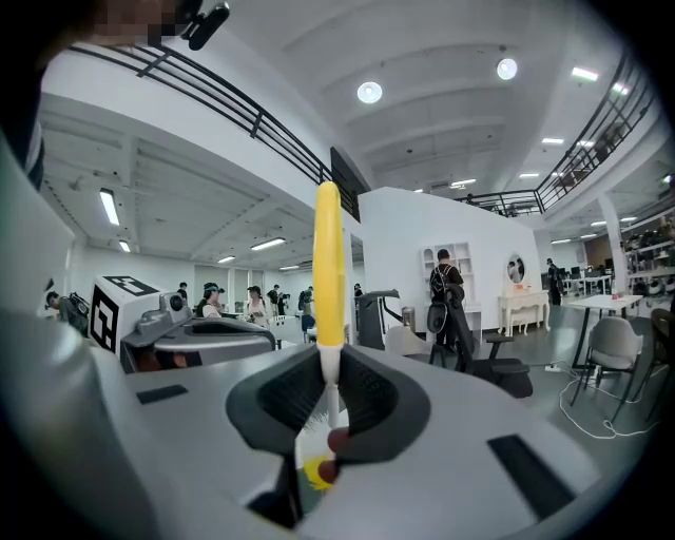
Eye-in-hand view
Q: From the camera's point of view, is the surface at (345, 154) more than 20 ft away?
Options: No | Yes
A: No
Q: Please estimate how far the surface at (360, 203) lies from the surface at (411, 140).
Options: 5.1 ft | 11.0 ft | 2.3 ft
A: 11.0 ft
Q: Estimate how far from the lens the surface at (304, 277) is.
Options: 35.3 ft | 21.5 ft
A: 21.5 ft
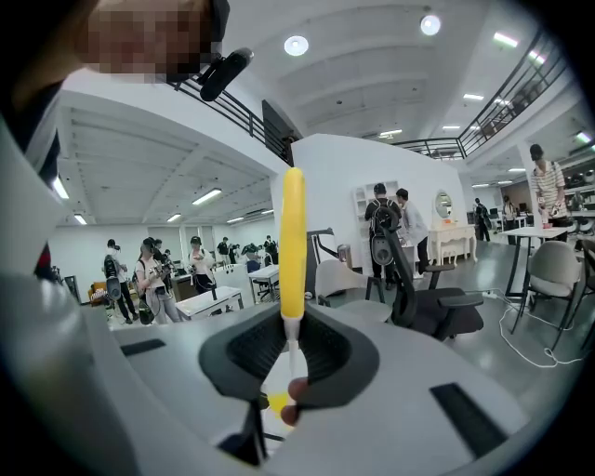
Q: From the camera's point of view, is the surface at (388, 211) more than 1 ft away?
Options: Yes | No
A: Yes
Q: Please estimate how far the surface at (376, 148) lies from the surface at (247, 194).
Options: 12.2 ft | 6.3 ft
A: 12.2 ft
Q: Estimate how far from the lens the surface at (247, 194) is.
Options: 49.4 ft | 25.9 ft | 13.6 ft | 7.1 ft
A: 13.6 ft
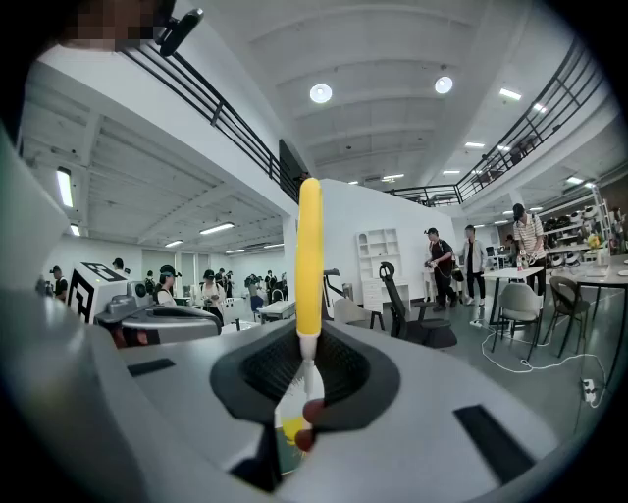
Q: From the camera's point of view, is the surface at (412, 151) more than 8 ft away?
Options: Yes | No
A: Yes
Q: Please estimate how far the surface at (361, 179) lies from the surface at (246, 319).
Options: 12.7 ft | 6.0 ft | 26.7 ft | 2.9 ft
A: 26.7 ft
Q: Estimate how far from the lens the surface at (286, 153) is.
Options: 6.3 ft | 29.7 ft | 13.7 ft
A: 13.7 ft
